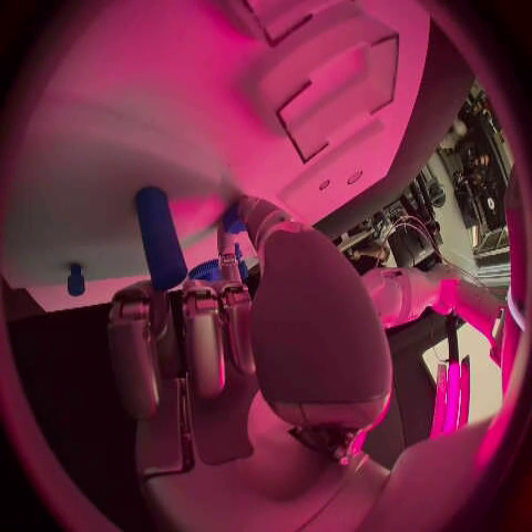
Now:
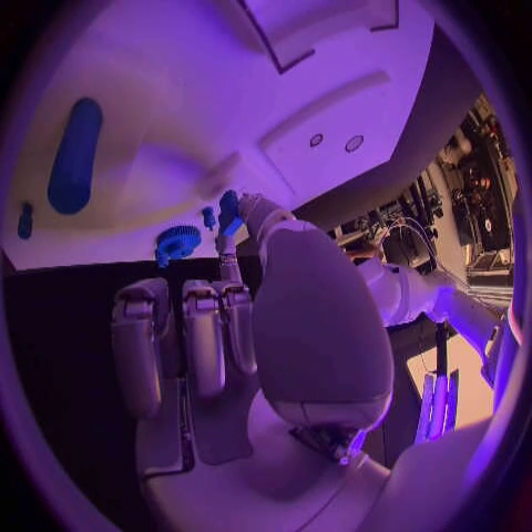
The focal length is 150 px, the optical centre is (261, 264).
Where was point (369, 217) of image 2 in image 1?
[373, 217]
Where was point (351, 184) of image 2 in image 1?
[354, 201]
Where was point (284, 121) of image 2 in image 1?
[299, 176]
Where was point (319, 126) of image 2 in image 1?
[327, 175]
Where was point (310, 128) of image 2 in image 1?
[320, 178]
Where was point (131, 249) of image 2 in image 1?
hidden
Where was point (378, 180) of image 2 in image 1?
[378, 191]
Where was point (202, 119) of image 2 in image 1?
[238, 187]
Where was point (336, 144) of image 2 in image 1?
[340, 183]
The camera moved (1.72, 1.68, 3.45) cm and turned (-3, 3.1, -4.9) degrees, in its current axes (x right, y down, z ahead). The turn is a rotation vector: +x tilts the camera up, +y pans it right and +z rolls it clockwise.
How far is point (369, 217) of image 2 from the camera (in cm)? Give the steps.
Match in image 1: (373, 217)
Lens distortion: too large to triangulate
Depth by eye ≈ 109.8 cm
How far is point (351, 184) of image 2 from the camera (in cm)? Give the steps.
Match in image 1: (354, 201)
Lens distortion: too large to triangulate
Depth by eye ≈ 23.1 cm
